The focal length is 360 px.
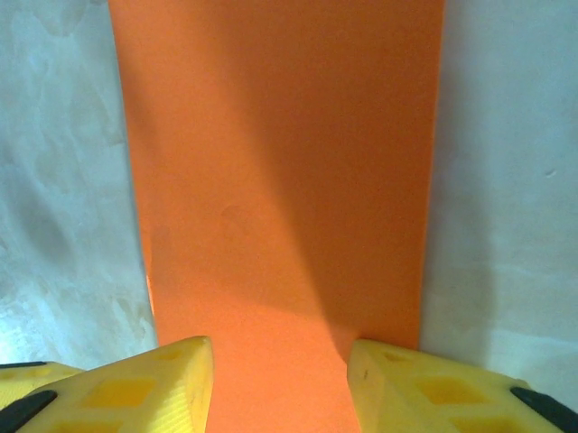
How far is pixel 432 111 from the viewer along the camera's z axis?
0.066 meters

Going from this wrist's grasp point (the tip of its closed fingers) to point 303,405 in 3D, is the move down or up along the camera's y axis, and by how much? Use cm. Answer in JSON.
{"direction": "down", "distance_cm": 2.0}

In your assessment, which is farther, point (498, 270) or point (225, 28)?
point (225, 28)

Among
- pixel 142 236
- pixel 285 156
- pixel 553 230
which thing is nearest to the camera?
pixel 553 230

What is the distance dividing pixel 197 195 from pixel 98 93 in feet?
0.194

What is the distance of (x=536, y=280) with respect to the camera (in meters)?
0.064

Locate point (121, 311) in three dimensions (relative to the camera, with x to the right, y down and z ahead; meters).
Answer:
(-0.078, 0.043, 0.164)

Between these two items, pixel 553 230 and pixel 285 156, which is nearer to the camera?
pixel 553 230

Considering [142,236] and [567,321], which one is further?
[142,236]

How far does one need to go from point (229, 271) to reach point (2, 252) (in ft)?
0.759

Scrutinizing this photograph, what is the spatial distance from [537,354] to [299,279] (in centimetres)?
5.3

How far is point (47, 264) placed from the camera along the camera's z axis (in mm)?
204

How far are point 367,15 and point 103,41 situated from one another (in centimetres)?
9.3

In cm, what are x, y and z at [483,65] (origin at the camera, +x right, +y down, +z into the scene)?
(3.3, -2.6, 5.9)

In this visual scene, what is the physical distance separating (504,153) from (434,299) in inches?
1.29

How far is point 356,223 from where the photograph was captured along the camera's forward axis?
79mm

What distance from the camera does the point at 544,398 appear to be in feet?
0.199

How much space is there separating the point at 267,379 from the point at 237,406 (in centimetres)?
2.4

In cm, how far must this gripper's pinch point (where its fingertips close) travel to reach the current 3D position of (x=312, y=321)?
1.0

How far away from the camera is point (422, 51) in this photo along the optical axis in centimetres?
6.4

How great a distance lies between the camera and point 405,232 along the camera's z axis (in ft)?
0.244

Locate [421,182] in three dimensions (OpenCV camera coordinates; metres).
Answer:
(0.026, -0.007, 0.070)

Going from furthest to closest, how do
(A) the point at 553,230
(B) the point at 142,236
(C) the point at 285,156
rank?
(B) the point at 142,236 > (C) the point at 285,156 > (A) the point at 553,230

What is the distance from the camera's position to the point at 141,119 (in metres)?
0.115

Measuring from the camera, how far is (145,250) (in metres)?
0.134

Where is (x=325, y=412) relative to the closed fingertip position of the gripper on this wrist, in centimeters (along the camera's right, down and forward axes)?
(1.0, 2.0, 0.8)

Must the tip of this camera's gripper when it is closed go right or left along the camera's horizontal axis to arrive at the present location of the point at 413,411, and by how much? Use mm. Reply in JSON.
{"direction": "right", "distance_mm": 20}
